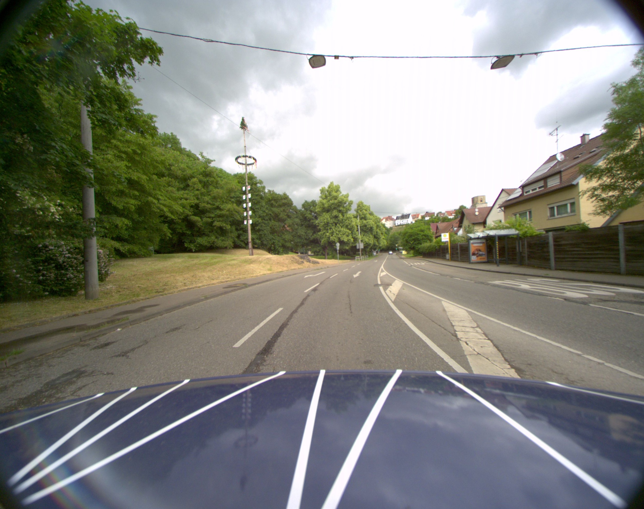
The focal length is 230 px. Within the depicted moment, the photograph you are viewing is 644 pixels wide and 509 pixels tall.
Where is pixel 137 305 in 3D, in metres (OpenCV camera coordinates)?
(-6.54, 1.71, 7.95)

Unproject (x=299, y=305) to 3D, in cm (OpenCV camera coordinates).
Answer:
(-83, 166, 781)

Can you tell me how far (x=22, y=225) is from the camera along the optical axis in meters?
5.26

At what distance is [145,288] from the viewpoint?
10.3m

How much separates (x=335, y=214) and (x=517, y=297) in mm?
35598

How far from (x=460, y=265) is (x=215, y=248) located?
37.0 m

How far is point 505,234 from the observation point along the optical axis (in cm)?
1731

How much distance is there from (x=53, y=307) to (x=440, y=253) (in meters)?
37.9

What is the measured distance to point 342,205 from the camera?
42044 millimetres

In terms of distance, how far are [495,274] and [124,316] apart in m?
17.8

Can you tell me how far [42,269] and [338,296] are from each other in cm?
1022

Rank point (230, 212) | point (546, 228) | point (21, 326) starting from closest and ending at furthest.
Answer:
point (21, 326)
point (546, 228)
point (230, 212)

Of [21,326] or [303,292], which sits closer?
[21,326]

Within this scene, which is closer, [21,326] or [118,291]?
[21,326]

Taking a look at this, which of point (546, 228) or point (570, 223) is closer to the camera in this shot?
point (570, 223)

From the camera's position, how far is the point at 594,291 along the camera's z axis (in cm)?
779

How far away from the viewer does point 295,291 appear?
10.7 metres

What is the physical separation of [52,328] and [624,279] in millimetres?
18745

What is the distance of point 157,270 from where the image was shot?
15352 mm

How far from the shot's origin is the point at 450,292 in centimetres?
917

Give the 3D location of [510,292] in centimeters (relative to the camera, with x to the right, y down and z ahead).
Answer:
(723, 138, 873)

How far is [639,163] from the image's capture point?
8.85 m

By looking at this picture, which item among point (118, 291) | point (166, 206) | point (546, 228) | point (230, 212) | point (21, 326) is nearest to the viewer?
point (21, 326)
